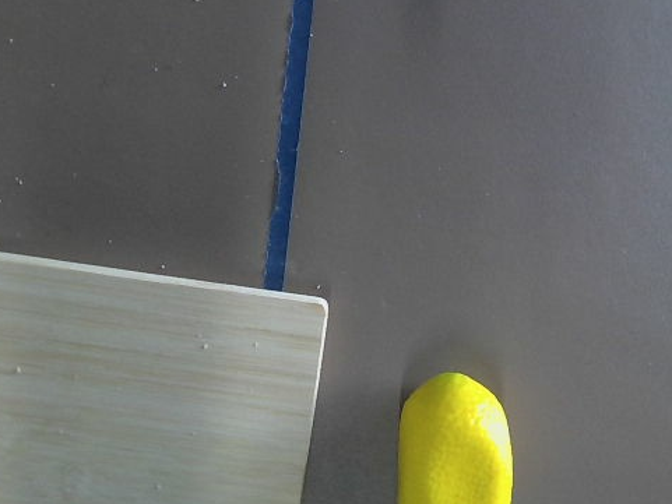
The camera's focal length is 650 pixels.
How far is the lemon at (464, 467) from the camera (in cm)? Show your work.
True size ≈ 5.3 cm
Edge pixels: (398, 467), (512, 467)
Apparent size = 512 − 398 = 114 px
Depth = focal length × true size ÷ apparent size = 650 × 5.3 ÷ 114 = 30.2 cm
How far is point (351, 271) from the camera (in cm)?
32.9
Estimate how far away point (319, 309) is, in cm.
32.0
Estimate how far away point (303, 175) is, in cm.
32.6
